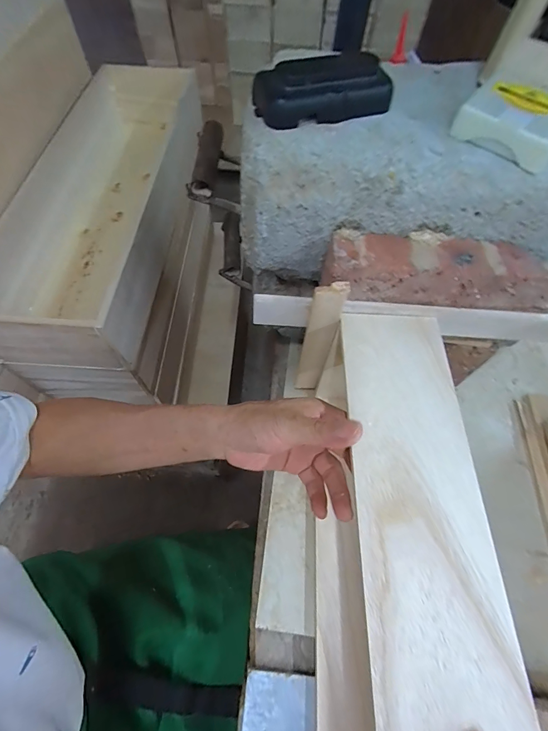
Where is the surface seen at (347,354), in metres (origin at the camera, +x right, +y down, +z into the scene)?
(0.063, -0.009, 0.286)

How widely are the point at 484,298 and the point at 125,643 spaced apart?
18.85 inches

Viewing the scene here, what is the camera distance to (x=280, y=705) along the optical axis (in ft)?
0.981

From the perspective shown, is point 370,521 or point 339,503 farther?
point 339,503

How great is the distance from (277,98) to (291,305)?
0.155 m

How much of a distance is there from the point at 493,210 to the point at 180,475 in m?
0.990

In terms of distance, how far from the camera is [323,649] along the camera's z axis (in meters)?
0.318

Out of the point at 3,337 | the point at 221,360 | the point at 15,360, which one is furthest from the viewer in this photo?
the point at 221,360

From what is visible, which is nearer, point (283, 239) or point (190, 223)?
point (283, 239)

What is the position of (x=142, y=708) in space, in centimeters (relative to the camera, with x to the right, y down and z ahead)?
(-12.7, 33.1, 32.4)

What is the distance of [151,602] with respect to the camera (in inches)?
14.61

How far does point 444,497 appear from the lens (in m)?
0.236

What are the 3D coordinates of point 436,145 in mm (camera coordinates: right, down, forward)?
(124, -167, 255)

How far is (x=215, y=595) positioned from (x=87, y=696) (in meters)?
0.142

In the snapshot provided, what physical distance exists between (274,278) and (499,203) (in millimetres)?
208

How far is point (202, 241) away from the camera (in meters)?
0.773

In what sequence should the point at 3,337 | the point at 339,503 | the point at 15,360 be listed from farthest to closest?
the point at 15,360, the point at 3,337, the point at 339,503

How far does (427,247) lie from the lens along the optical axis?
0.921 feet

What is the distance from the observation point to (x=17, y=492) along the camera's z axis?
981 millimetres

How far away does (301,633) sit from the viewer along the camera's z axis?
0.325 metres

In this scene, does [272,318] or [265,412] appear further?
[272,318]

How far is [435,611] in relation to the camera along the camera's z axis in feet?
0.670

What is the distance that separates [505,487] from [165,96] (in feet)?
2.796
